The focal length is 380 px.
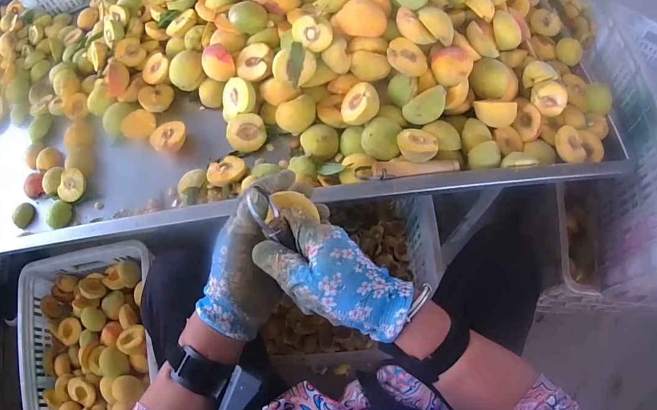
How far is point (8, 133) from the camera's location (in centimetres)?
63.6

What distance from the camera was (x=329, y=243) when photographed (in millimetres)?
297

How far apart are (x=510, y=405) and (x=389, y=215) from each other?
0.612 m

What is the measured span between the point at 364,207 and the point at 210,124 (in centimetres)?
41.6

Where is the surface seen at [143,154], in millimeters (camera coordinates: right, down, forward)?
(-305, -90, 571)

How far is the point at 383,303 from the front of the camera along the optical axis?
29.1 centimetres

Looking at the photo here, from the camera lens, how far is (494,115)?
0.488 m

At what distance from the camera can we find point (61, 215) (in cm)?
52.2

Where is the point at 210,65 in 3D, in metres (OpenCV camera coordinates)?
(-0.175, -0.220, 0.534)

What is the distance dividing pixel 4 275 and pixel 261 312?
1.098 metres

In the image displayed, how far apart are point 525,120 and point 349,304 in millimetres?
425

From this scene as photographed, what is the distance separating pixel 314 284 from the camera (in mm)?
286

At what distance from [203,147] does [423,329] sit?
16.96 inches

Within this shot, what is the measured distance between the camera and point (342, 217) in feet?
2.818

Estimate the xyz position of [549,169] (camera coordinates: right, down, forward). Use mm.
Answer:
(315, -56, 467)

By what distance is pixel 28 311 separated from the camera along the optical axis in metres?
0.601

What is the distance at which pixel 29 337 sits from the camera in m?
0.579
